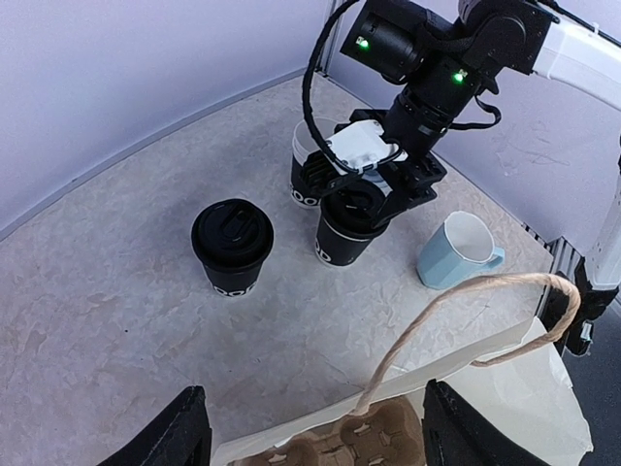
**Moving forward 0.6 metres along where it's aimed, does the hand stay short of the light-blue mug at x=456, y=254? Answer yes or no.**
no

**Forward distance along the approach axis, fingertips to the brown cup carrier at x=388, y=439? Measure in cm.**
about 15.2 centimetres

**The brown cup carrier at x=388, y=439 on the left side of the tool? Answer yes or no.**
no

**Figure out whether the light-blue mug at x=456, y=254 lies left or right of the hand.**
right

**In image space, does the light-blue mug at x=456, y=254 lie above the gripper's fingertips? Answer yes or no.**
yes

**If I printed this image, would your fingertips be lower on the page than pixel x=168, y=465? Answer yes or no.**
no

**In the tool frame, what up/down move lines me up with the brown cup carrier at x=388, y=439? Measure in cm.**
29.9 centimetres down

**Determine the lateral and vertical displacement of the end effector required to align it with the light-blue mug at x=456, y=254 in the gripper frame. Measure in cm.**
18.3 centimetres right, then 11.5 centimetres down

